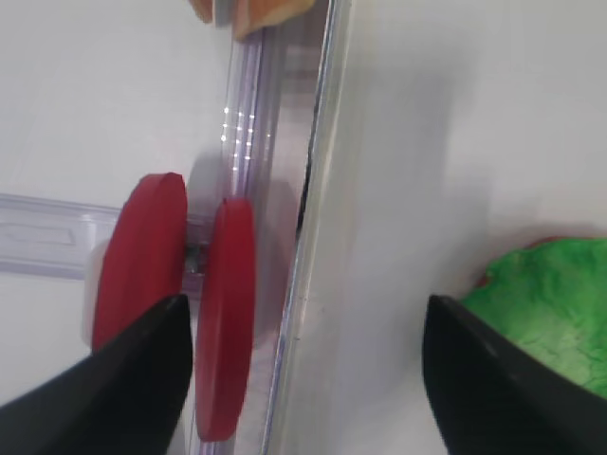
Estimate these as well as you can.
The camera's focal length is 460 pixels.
Input: Can you tell how far point (381, 240) is from the camera?
(a) 49 mm
(b) 101 mm
(c) 210 mm
(d) 24 mm
Output: (c) 210 mm
Input: Could you check if point (165, 195) is closer to the camera than 100 mm?
(a) No
(b) Yes
Output: (a) No
Input: distance from camera to point (576, 314)?
(a) 183 mm
(b) 1239 mm
(c) 655 mm
(d) 346 mm
Output: (a) 183 mm
Input: How distant is point (71, 130) from point (460, 390)?
(a) 177 mm
(b) 123 mm
Output: (a) 177 mm
Input: Is the camera closer to point (460, 390) than to point (383, 271)?
(a) Yes
(b) No
Output: (a) Yes
